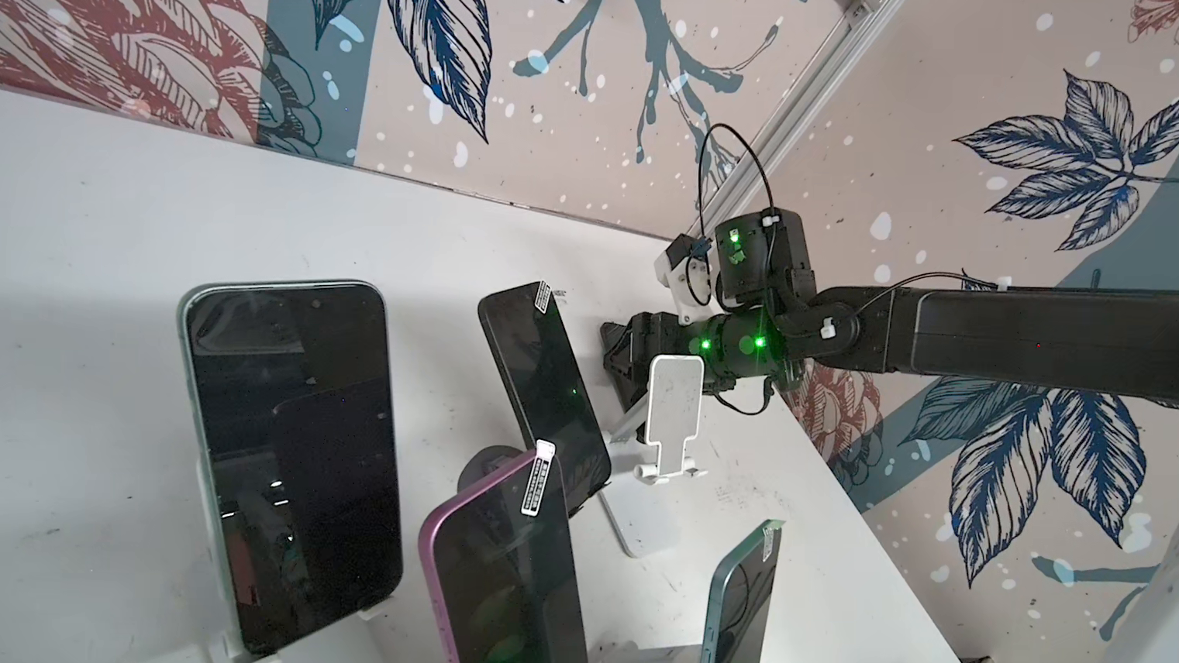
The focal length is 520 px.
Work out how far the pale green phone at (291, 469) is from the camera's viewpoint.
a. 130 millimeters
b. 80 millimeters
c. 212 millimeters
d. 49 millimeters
c. 212 millimeters
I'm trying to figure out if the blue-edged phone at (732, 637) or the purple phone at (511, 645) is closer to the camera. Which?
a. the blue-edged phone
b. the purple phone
b. the purple phone
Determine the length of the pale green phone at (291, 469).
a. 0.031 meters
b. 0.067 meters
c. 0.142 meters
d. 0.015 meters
c. 0.142 meters
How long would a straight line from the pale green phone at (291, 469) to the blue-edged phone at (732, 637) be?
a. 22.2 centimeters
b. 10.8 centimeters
a. 22.2 centimeters
